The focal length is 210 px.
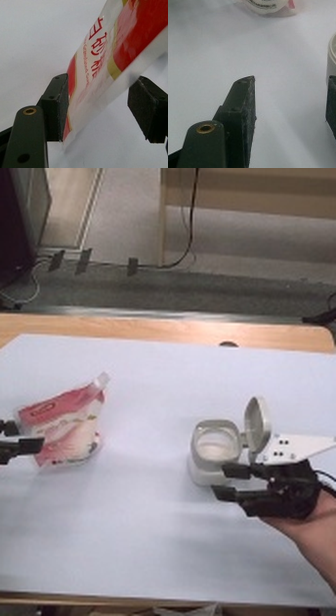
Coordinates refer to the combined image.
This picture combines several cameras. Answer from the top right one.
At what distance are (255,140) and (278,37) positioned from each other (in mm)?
150

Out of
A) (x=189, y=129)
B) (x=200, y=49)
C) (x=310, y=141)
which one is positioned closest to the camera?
(x=189, y=129)

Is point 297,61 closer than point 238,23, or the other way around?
point 297,61

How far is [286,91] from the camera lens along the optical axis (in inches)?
9.44

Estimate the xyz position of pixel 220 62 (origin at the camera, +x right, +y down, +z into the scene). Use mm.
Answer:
(-43, -30, 299)

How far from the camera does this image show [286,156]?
19.6cm

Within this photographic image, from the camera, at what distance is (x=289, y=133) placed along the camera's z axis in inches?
8.22

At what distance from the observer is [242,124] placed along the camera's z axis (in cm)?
7.7

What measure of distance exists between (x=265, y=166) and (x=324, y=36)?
0.594 ft

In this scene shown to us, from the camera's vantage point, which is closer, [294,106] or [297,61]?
[294,106]

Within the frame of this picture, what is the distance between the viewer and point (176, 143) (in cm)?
24.2

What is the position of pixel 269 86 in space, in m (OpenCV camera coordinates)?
(0.021, 0.003, 0.251)

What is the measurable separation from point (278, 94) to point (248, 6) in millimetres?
175

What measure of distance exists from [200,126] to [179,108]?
21.0cm

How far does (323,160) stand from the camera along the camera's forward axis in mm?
184

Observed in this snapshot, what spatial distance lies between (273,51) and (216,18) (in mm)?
137

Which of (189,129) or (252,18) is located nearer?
(189,129)

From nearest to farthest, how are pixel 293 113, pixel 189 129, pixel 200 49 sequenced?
pixel 189 129, pixel 293 113, pixel 200 49

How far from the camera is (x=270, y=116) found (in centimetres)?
22.7

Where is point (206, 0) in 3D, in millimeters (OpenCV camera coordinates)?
(-83, -156, 405)

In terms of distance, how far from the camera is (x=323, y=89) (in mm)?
228

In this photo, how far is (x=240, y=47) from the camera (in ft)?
1.001
